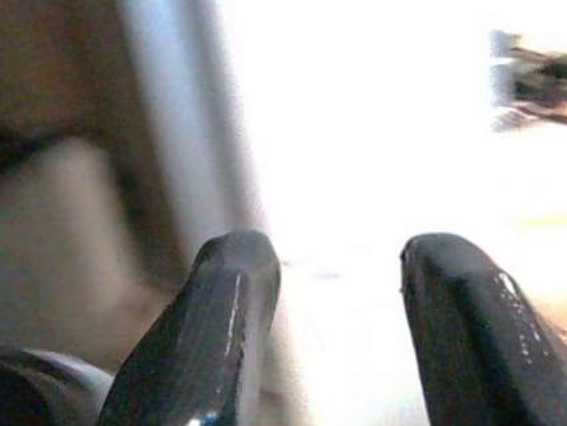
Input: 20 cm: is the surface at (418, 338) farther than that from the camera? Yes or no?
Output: no
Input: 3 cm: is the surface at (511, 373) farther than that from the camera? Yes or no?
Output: yes
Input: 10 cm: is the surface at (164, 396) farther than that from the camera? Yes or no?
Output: no
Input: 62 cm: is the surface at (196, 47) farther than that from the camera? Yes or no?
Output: no
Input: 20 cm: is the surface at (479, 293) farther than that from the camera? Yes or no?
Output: no
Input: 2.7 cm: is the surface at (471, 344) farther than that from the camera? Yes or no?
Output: yes
